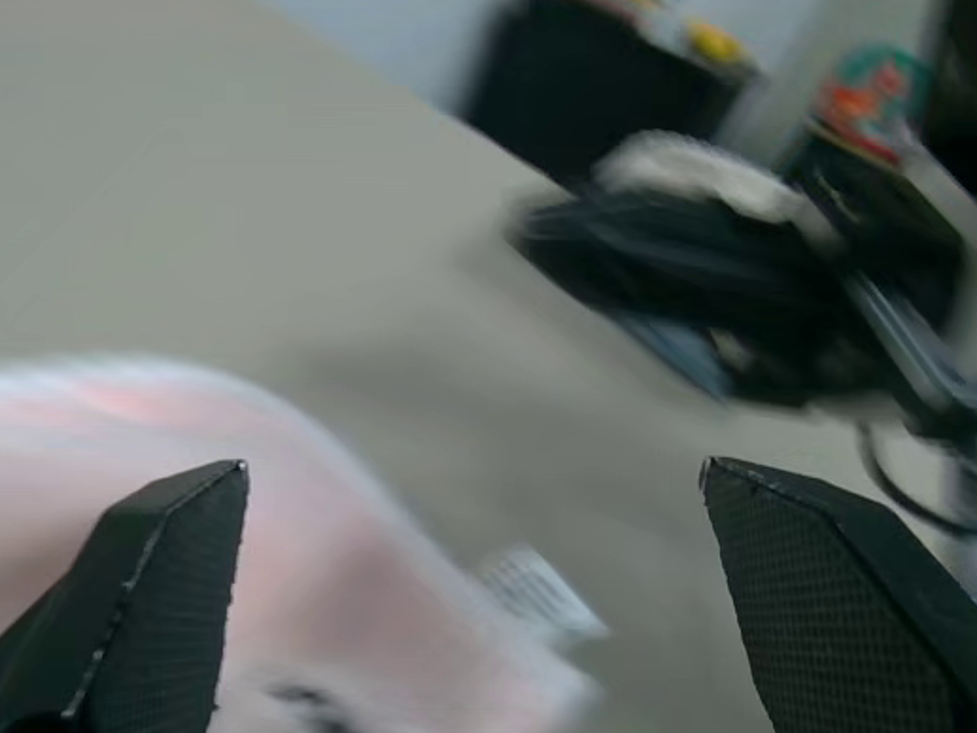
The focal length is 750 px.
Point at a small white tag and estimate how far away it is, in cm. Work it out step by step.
Location: (524, 582)
Endpoints: (496, 555), (581, 641)
Size in the image = sqrt((581 - 496)^2 + (641 - 555)^2) = 121 px
Real size ≈ 3.6 cm
Distance from the camera = focal length * real size / size in the image = 750 * 3.6 / 121 = 22.3 cm
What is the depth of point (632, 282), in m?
0.172
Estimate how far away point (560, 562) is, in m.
0.248
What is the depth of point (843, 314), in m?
0.169
